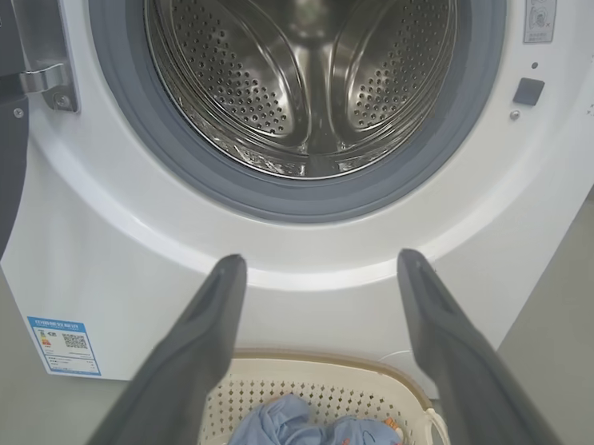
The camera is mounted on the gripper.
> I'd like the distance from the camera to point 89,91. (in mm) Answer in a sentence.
Its depth is about 349 millimeters.
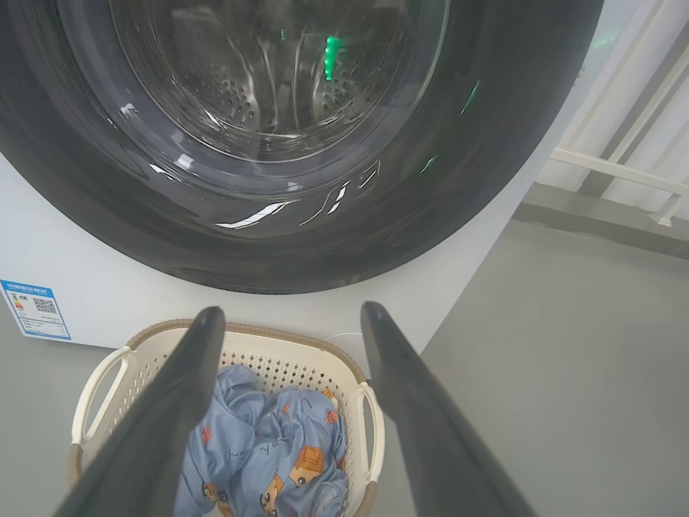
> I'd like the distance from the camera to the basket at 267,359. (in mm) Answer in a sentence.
Its depth is about 469 millimeters.
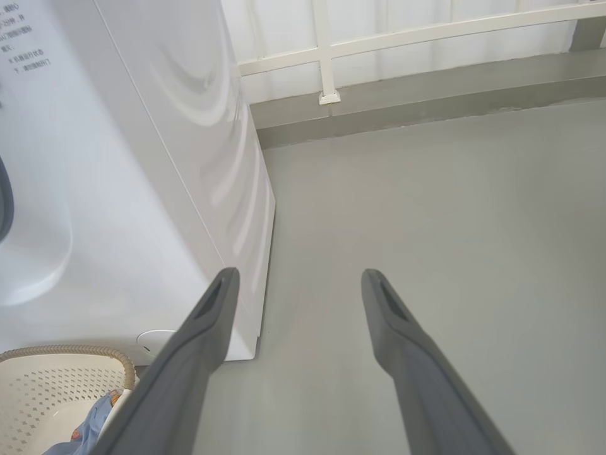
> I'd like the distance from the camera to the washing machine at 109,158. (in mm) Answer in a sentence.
Its depth is about 249 millimeters.
